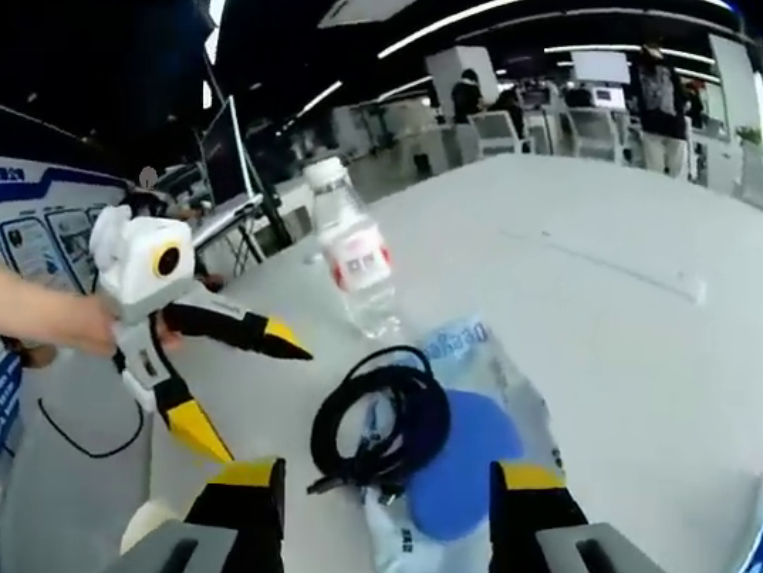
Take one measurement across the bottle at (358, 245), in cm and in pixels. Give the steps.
Physical span ≈ 5.1 cm
Opposite edges: (326, 260), (380, 236)
Span in the image = √((380 − 326)² + (260 − 236)²) = 59 px
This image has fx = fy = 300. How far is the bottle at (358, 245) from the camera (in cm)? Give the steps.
Depth = focal length × physical span ÷ span in the image = 300 × 5.1 ÷ 59 = 25.9 cm
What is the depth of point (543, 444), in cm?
15.3
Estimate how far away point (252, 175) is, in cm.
56.6
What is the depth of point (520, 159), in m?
0.77
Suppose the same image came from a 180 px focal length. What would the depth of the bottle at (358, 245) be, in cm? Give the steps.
Depth = focal length × physical span ÷ span in the image = 180 × 5.1 ÷ 59 = 15.6 cm
